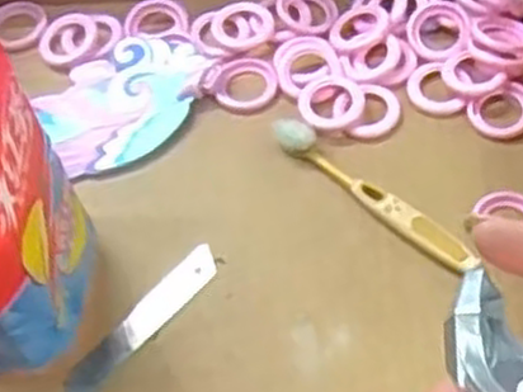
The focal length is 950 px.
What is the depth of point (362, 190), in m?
0.496
